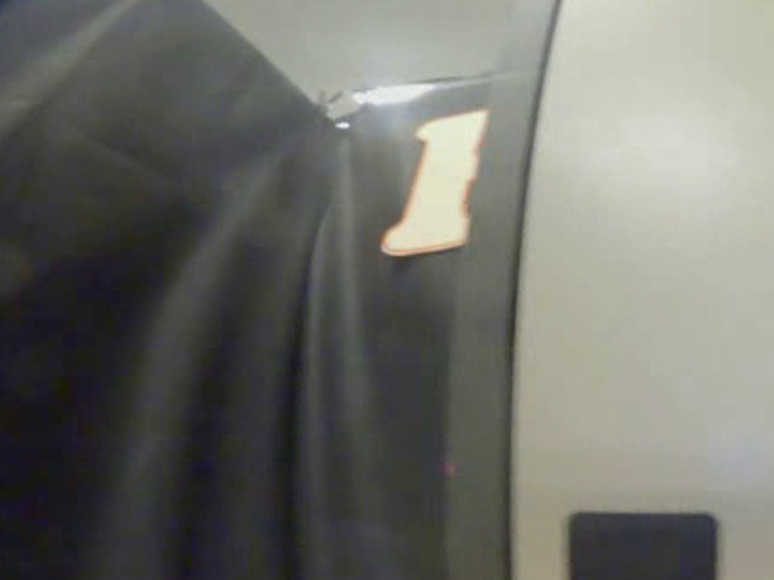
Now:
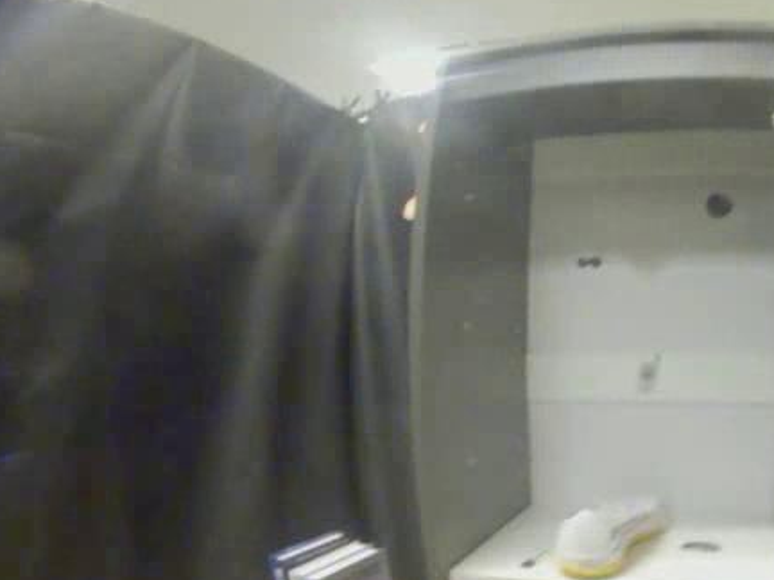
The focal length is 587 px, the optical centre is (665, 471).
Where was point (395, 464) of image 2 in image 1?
out of view
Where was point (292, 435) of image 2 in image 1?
[213, 532]
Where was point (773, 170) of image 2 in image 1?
out of view
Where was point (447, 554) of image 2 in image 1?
out of view
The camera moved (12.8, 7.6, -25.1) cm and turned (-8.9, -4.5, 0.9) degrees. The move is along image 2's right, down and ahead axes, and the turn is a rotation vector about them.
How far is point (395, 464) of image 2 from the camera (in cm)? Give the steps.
In image 1: out of view, so can't triangulate
Depth by eye ≈ 98.7 cm
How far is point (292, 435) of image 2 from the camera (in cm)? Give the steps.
In image 1: (213, 532)
Lens distortion: too large to triangulate
Depth by eye ≈ 90.2 cm
